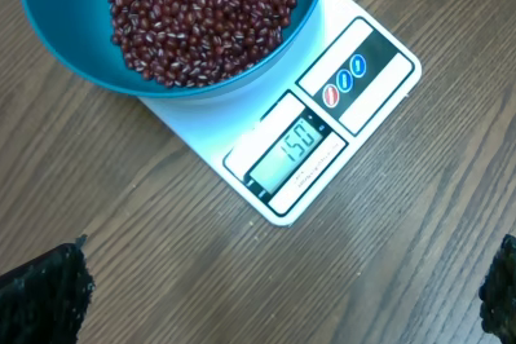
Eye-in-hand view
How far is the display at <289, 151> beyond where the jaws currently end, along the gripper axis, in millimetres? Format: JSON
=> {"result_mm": 173}
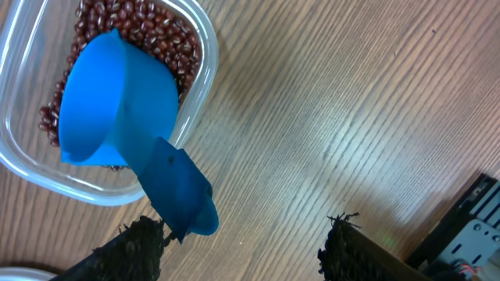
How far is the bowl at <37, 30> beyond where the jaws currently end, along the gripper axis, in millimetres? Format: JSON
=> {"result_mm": 93}
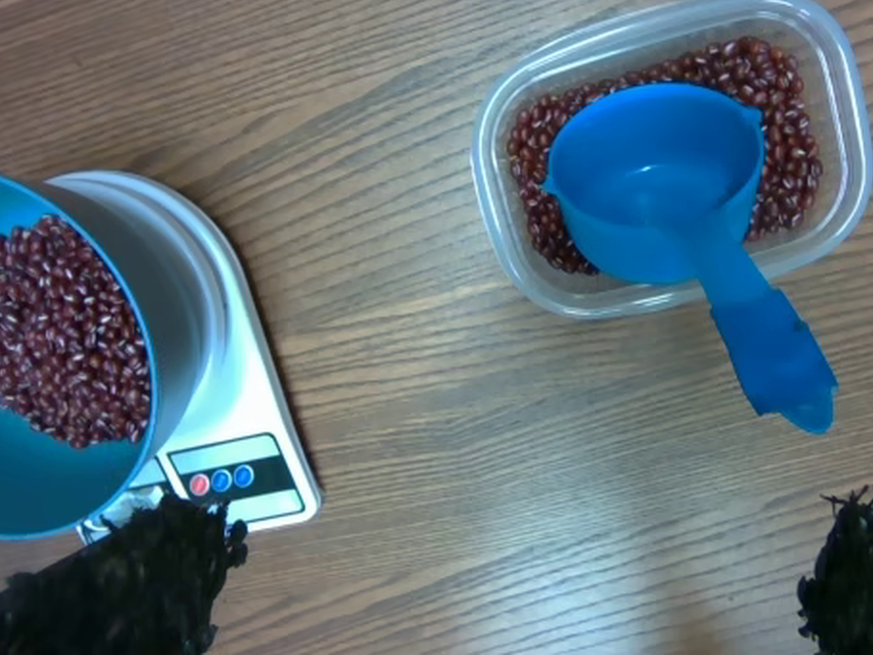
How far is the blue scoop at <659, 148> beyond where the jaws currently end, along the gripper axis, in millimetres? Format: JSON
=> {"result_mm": 218}
